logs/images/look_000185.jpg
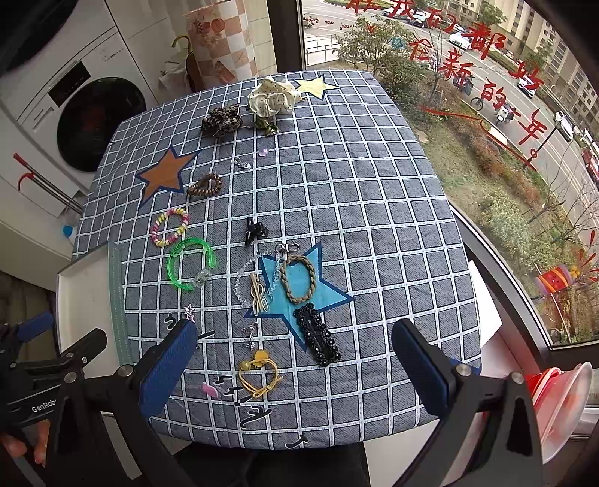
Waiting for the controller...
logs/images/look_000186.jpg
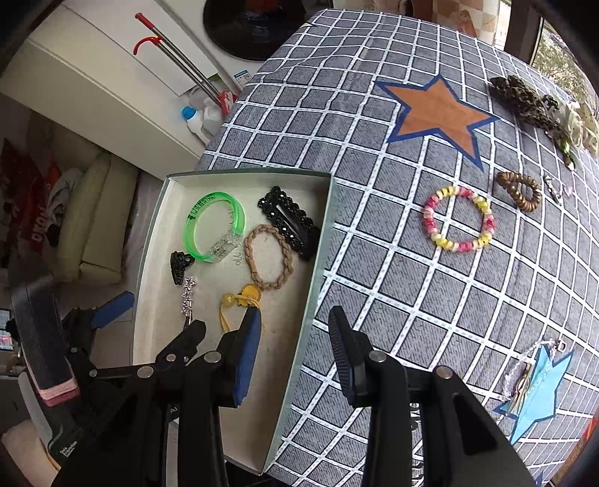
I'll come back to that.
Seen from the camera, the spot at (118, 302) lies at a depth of 180mm.
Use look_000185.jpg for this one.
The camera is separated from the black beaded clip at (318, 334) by 268mm.
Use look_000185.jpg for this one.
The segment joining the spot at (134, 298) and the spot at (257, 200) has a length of 258mm.
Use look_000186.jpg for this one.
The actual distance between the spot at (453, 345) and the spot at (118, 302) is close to 317mm.
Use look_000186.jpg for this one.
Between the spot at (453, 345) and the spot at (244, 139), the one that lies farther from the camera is the spot at (244, 139).
